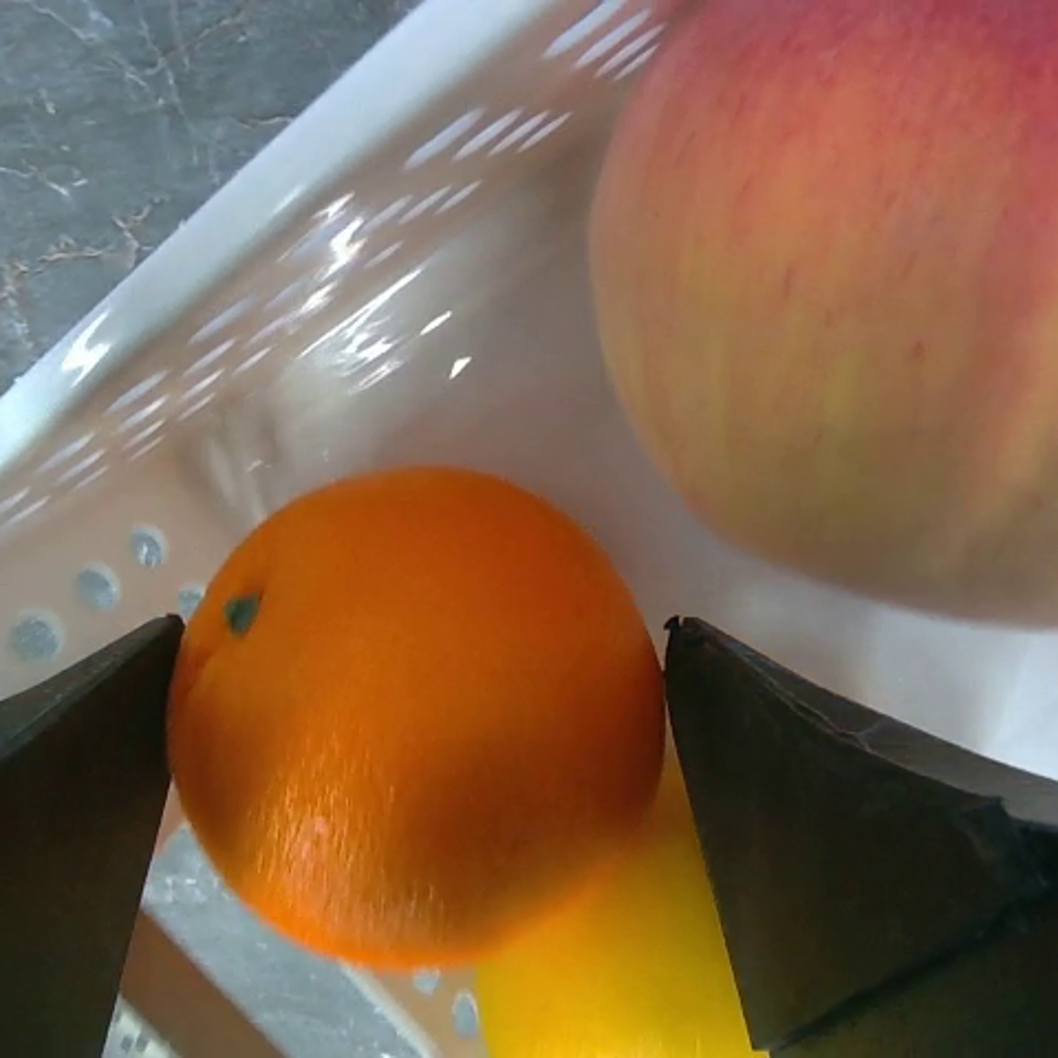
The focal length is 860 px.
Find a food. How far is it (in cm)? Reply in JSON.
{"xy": [417, 695], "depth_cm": 10.5}
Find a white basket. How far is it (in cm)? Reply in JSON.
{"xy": [373, 303], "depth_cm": 15.5}
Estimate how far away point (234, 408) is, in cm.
17.4
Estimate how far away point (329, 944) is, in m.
0.107
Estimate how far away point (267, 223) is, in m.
0.071
